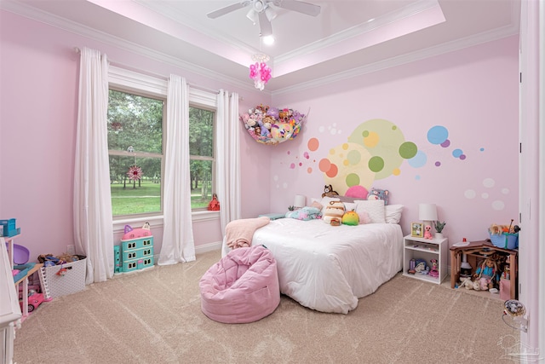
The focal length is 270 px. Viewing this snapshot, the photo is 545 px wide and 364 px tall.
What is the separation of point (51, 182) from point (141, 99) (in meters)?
1.50

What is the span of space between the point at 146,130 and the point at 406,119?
3.49 meters

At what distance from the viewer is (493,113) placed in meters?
3.00

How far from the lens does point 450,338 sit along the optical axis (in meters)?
1.97

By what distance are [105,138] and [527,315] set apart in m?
3.66

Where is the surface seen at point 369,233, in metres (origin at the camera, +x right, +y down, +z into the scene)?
(1.03, 0.55, 2.92)

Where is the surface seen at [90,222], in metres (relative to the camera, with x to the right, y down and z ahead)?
(-2.00, 0.45, 3.00)

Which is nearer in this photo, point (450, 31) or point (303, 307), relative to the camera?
point (303, 307)

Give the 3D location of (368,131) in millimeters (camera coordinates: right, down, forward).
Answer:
(1377, -722, 3924)

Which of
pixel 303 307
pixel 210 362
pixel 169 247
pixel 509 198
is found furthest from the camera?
pixel 169 247

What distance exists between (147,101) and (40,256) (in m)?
2.19

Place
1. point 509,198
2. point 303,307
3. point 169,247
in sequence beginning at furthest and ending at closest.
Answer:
point 169,247, point 509,198, point 303,307

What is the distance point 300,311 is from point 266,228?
1049 mm

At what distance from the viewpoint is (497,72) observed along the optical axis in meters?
2.98

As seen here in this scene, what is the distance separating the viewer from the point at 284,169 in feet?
16.2

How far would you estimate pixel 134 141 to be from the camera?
11.8ft

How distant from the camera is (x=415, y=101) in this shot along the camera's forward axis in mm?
3527

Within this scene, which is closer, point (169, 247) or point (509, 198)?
point (509, 198)

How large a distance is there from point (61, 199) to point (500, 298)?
4495 mm

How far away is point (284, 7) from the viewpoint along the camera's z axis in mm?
2596

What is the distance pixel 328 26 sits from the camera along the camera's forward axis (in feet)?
11.2

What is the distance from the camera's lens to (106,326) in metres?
2.10

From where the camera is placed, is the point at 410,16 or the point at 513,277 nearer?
the point at 513,277
